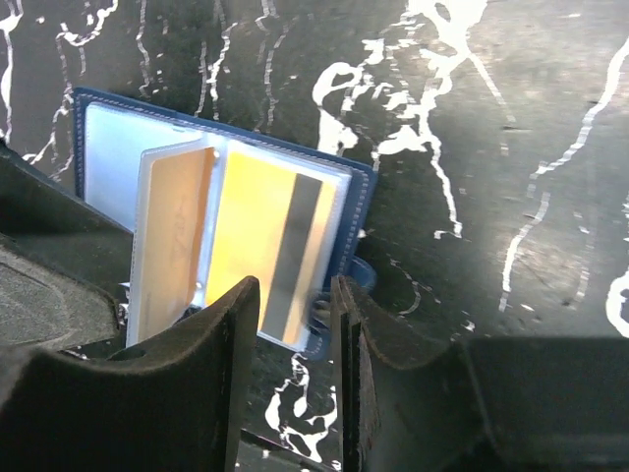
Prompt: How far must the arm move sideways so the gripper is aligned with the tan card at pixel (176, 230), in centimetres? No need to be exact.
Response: left by 5 centimetres

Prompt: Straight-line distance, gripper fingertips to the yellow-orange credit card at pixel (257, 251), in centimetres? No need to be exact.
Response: 4 centimetres

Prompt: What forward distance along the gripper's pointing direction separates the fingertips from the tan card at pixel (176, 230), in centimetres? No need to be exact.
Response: 3 centimetres

